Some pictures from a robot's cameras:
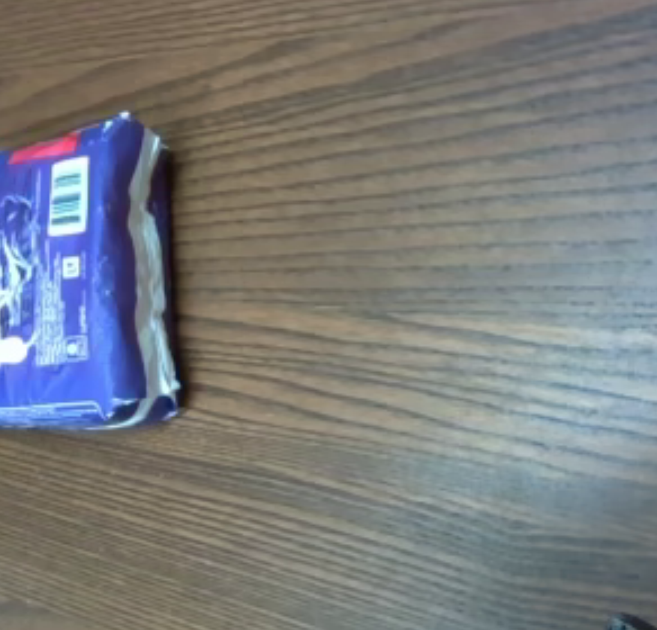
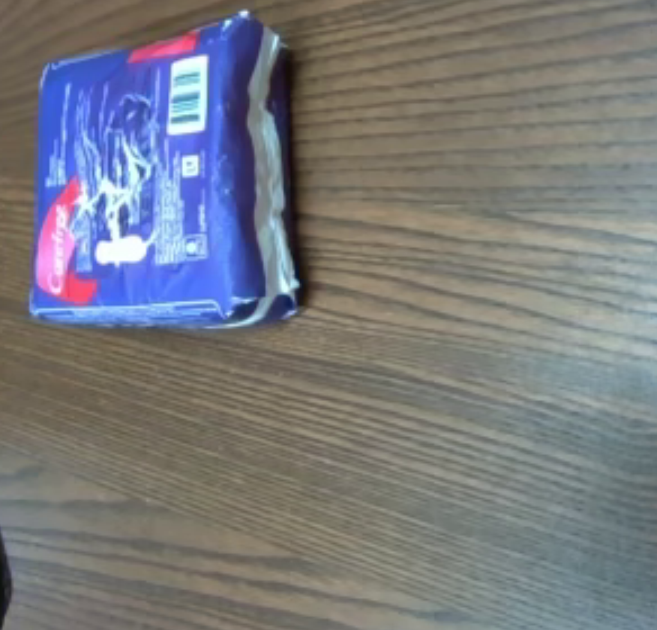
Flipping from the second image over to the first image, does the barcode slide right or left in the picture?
left
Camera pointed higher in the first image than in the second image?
yes
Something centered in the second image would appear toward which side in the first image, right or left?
left
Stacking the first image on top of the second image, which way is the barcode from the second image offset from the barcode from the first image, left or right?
right
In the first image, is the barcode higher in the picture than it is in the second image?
no
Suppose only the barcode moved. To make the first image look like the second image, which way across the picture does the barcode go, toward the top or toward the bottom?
toward the top
